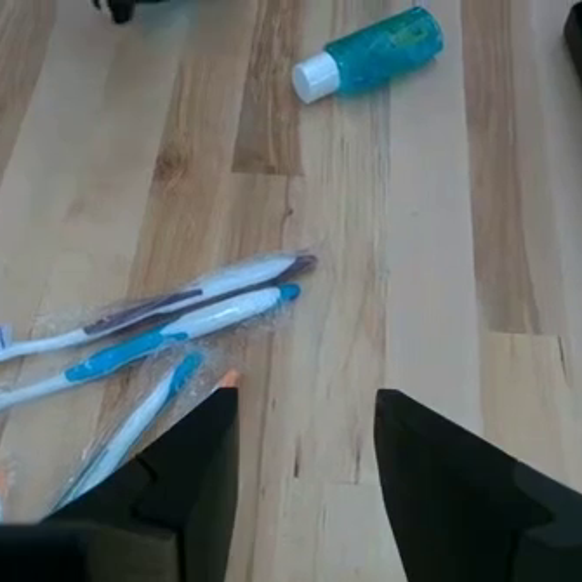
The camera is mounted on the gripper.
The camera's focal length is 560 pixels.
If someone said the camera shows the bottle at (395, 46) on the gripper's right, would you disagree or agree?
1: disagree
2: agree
2
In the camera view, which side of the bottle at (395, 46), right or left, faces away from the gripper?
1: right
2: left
1
